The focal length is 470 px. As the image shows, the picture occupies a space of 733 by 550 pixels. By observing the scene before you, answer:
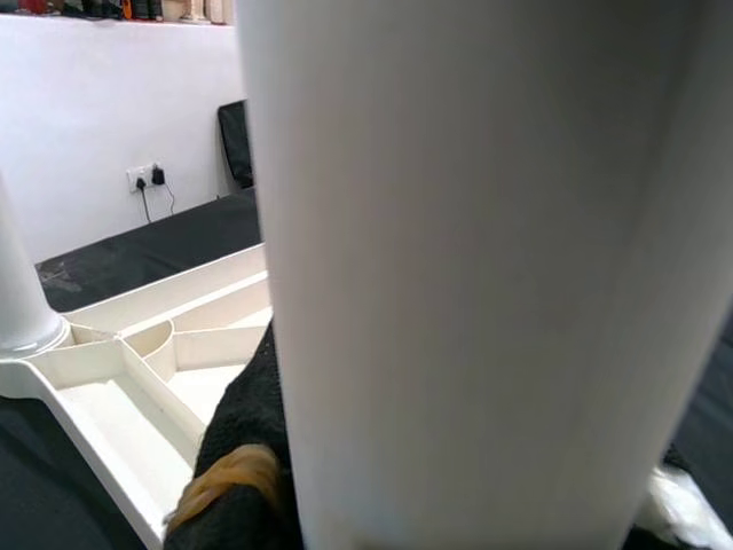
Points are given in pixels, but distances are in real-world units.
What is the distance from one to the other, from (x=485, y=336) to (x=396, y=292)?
0.033ft

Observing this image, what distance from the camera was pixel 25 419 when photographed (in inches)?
10.60

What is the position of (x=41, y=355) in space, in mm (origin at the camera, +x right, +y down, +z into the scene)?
(-192, 49, 275)

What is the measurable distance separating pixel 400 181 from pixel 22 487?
286mm

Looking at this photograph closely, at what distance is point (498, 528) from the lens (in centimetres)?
6.1

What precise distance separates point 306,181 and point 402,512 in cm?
4.4

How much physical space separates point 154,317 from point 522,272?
0.33 metres

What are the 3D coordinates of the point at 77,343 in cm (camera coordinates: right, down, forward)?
(-18.7, 4.6, 30.1)

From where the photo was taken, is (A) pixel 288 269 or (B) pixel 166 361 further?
(B) pixel 166 361

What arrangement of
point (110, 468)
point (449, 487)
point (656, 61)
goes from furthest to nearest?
point (110, 468)
point (449, 487)
point (656, 61)

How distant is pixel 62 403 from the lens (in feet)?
0.82

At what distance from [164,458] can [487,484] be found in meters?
0.23

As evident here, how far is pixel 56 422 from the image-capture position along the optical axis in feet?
0.89

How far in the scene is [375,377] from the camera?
53 millimetres

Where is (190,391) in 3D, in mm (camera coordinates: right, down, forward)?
(-110, 76, 294)

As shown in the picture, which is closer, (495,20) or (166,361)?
(495,20)

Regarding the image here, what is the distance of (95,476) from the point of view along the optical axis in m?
0.24

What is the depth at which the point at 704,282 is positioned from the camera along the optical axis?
4.7 centimetres

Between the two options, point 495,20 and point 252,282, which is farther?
point 252,282

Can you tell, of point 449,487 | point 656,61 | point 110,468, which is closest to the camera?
point 656,61

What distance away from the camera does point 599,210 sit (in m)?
0.04

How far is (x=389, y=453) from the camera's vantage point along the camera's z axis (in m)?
0.06
